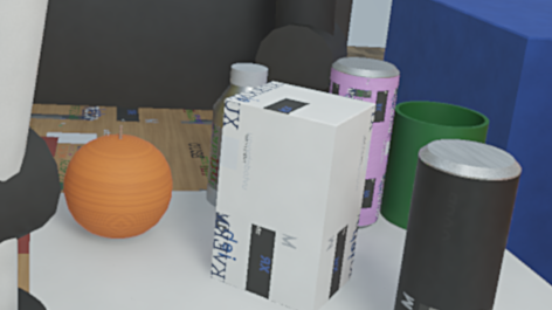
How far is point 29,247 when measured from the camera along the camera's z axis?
562mm

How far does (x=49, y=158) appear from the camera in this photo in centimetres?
39.5

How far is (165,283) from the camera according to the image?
0.535 meters

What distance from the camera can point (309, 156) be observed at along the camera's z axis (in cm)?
48.8

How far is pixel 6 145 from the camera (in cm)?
35.7

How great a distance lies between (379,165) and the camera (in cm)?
64.0

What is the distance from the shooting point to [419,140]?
0.640 m

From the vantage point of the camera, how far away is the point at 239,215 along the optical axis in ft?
1.722

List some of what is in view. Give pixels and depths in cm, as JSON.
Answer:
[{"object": "can", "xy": [452, 261], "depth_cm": 43.3}, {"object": "box", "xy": [290, 193], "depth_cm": 50.2}]
